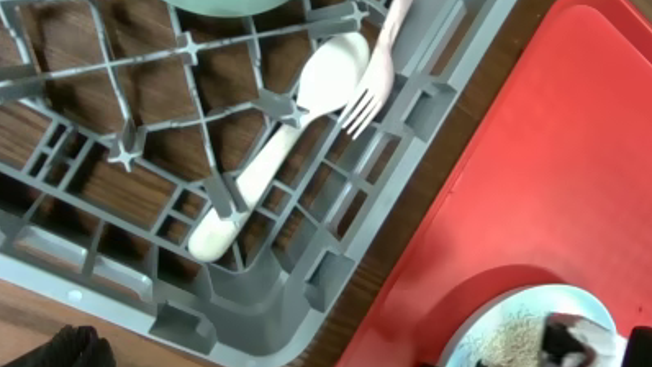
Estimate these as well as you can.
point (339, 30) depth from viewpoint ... 297 mm
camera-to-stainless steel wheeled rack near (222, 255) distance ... stainless steel wheeled rack not found
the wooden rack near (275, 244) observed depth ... not in view
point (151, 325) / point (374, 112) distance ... 149 mm
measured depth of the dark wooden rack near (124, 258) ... not in view
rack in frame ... true
